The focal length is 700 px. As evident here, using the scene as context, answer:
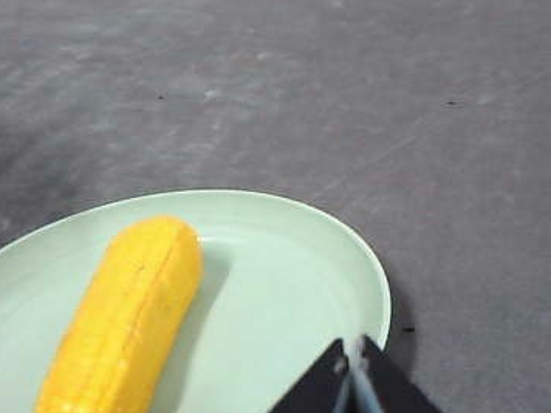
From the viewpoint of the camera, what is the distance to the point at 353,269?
12.72 inches

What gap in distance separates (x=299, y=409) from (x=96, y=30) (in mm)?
698

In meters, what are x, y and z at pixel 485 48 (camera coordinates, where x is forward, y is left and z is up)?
(0.592, -0.181, 0.137)

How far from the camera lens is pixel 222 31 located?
0.697 metres

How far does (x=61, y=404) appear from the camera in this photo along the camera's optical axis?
251 millimetres

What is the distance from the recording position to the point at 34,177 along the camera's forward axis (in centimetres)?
47.9

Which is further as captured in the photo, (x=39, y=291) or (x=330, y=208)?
(x=330, y=208)

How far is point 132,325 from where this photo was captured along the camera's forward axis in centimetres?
27.8

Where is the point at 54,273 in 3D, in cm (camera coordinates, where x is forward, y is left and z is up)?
(36.2, 10.9, -3.3)

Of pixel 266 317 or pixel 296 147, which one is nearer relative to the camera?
pixel 266 317

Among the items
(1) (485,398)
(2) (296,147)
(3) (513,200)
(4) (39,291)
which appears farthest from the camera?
(2) (296,147)

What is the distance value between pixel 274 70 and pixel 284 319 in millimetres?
326

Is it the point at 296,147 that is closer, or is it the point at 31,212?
the point at 31,212

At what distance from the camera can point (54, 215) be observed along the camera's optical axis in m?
0.433

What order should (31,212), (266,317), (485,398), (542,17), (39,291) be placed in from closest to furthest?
(485,398) < (266,317) < (39,291) < (31,212) < (542,17)

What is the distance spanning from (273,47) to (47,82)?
0.646 ft

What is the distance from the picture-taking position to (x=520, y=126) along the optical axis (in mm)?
465

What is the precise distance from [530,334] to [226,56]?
1.385ft

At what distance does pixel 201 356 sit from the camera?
307mm

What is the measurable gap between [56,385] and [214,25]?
524 millimetres

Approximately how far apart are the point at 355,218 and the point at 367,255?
0.077 meters

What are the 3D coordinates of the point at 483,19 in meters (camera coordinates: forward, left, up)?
(0.656, -0.199, 0.180)

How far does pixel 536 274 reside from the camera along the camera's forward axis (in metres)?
0.331
